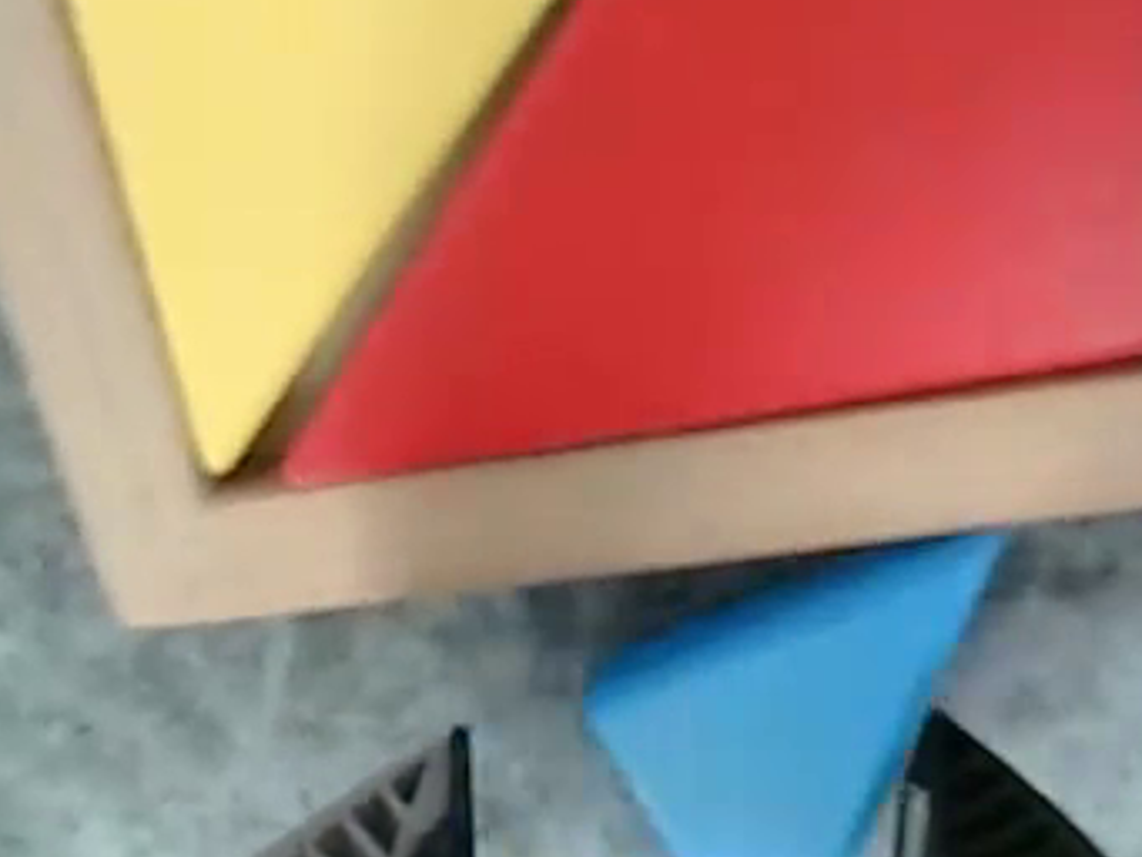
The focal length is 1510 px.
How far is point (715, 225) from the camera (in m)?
0.102
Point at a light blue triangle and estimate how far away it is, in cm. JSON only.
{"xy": [795, 724], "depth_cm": 11.9}
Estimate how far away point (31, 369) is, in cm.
11.0
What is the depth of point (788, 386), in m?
0.107
